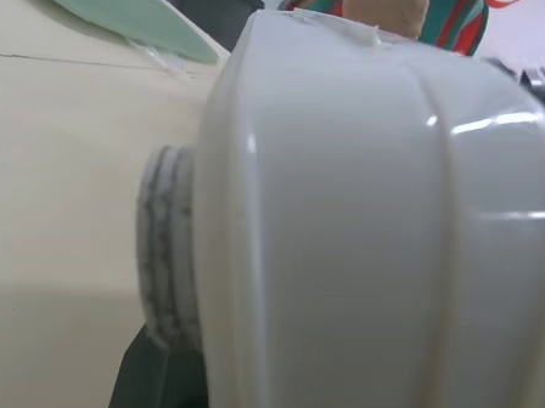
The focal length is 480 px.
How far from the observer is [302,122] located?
6.2 cm

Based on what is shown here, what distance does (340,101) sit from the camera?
0.211 ft

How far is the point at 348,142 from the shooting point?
0.060 metres

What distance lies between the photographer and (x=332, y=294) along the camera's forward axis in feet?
0.185

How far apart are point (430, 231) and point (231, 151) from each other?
0.084 ft

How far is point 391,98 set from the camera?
0.065 meters

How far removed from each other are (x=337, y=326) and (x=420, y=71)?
0.130 feet

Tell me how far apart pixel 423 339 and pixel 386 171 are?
0.021 m

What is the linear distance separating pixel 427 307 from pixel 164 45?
0.517 m

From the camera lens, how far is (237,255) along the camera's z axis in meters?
0.056

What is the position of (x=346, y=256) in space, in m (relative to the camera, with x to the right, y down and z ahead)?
(0.009, 0.006, 0.057)

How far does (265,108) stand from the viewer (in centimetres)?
6.2

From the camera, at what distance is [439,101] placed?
0.065 m

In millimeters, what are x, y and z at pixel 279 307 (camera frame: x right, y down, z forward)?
(1, 12, 56)

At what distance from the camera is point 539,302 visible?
5.9 cm

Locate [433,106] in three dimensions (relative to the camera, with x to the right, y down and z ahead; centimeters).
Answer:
(2.1, -1.3, 6.4)

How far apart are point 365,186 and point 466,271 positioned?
0.015m
